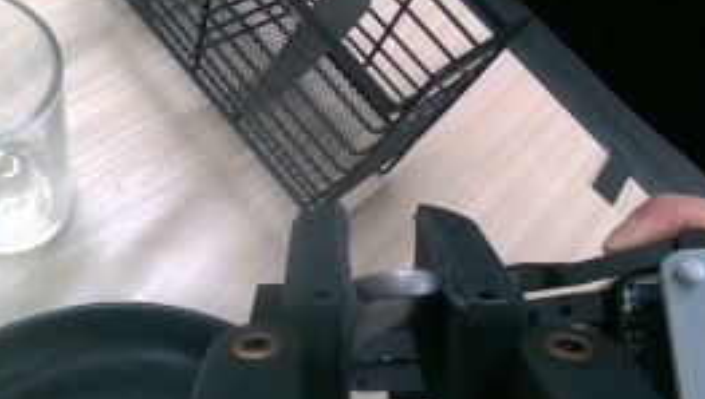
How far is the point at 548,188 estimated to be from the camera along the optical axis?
0.407 m

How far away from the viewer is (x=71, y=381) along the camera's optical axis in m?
0.232

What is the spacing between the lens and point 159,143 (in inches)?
12.33

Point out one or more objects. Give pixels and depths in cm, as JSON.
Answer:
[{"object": "slim metal utensil", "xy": [398, 290], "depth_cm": 9.4}]

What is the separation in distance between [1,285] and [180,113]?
0.423 feet

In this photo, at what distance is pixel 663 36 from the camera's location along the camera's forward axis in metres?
1.122

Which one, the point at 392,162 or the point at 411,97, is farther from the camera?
the point at 392,162

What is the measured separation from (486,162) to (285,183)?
160 millimetres

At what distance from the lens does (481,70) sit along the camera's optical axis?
26.7 centimetres

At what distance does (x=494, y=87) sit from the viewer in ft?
1.408

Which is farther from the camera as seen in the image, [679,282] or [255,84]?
[255,84]

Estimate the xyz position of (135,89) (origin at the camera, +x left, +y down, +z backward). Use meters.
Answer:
(0.122, -0.061, -0.322)

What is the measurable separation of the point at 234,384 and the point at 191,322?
0.629ft

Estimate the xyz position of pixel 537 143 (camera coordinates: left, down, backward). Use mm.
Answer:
(-131, -40, -422)

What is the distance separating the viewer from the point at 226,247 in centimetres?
30.3

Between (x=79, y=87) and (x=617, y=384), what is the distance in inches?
12.29

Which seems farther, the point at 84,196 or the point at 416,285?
the point at 84,196

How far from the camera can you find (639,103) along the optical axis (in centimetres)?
123.9
